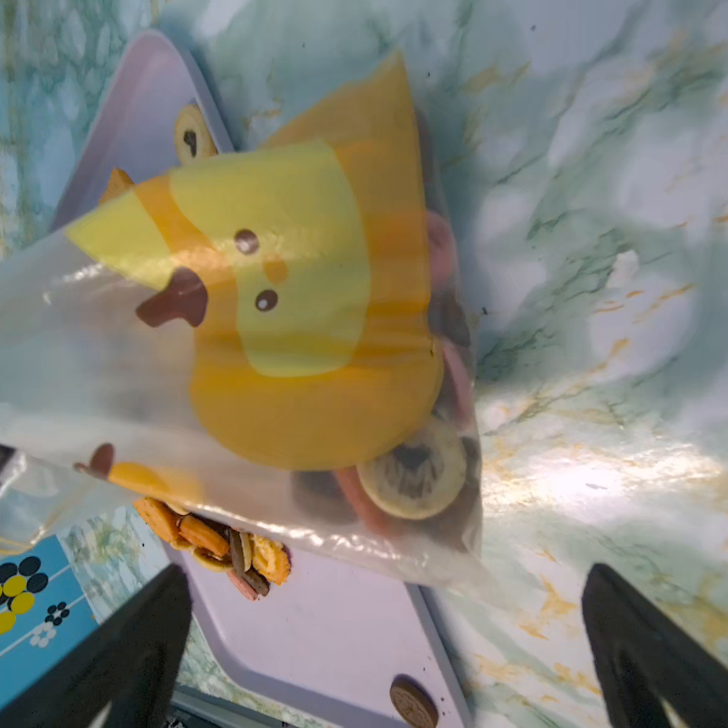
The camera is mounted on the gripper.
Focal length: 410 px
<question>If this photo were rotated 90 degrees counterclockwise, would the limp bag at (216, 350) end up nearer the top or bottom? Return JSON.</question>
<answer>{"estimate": "bottom"}</answer>
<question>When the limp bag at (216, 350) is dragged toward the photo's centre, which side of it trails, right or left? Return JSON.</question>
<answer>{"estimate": "left"}</answer>
